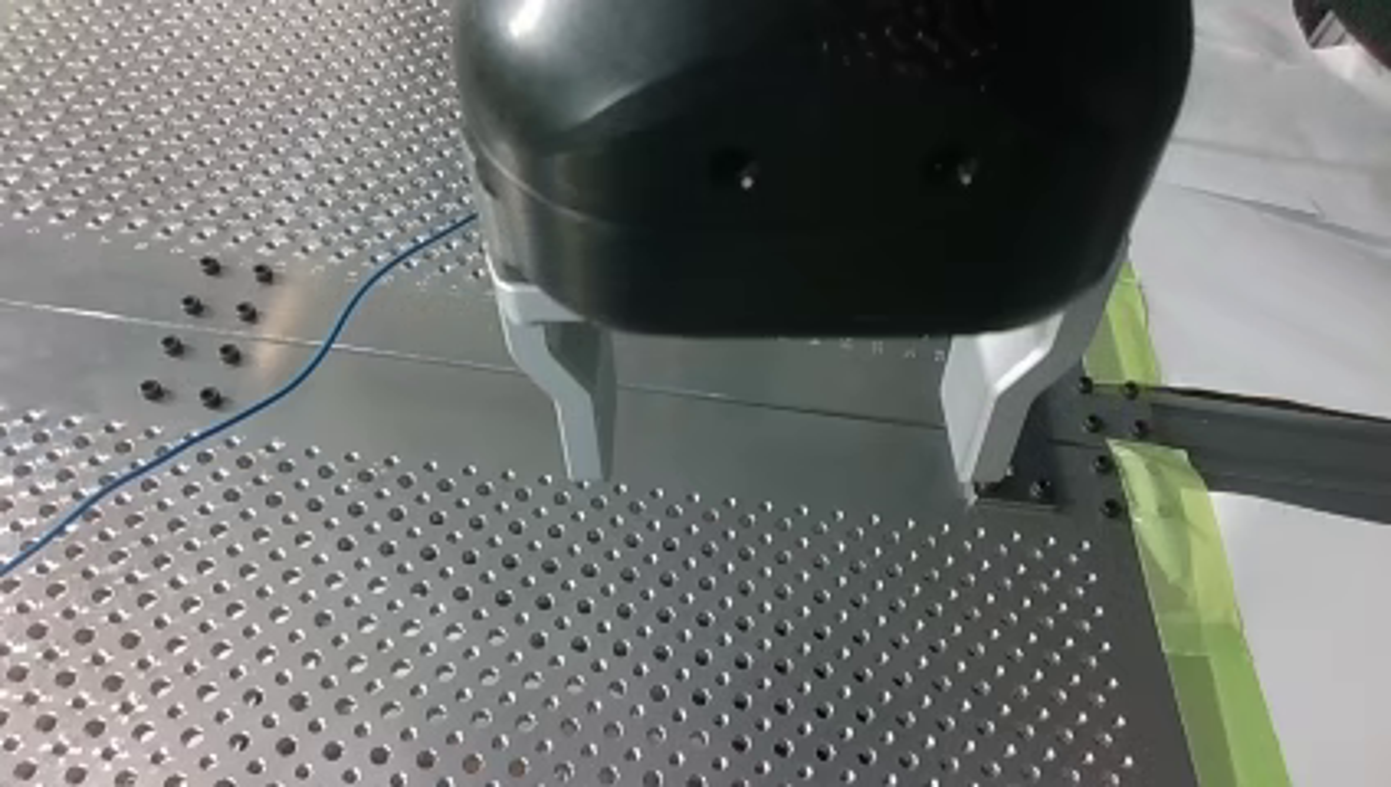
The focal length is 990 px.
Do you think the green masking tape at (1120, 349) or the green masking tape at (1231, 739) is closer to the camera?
green masking tape at (1231, 739)
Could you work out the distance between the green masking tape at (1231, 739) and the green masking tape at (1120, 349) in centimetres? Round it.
26
